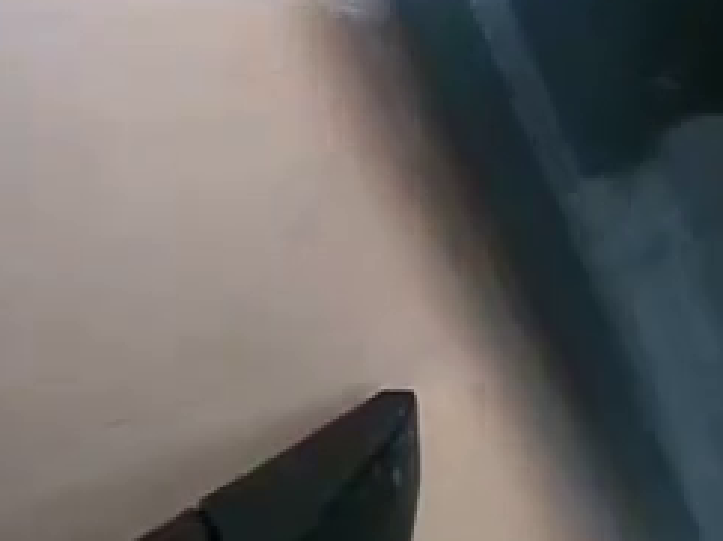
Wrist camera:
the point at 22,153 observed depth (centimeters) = 9.4
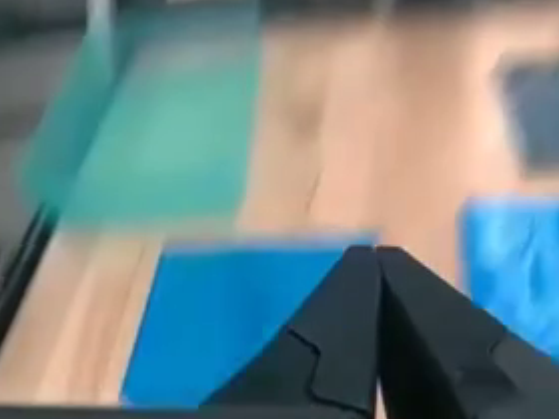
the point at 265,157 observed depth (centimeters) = 59.5
